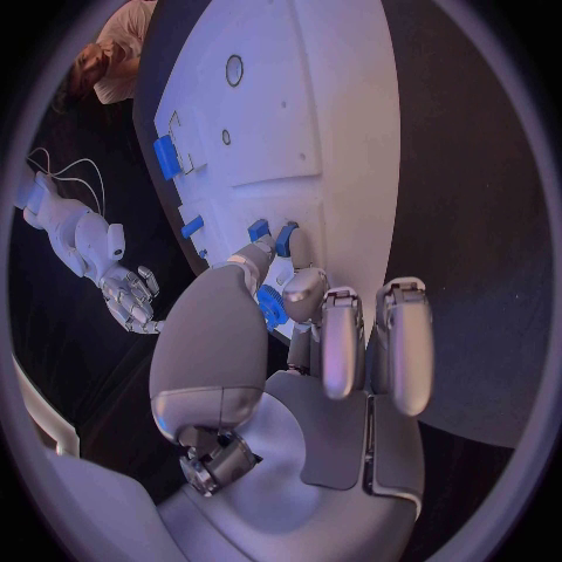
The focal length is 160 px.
In this picture, how far from the camera is pixel x=190, y=233 (centimetres)? No need to be exact. Format: JSON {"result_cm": 22}
Pixel x=190, y=233 from pixel x=395, y=168, distance (centimetres)? No need to be exact. Format: JSON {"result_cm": 26}
Could you estimate how far pixel x=287, y=104 is from the camera (centimetres)? No need to be exact. Format: JSON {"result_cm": 8}
Which has the larger depth value, pixel x=169, y=294 or pixel x=299, y=163? Format: JSON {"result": "pixel x=169, y=294"}
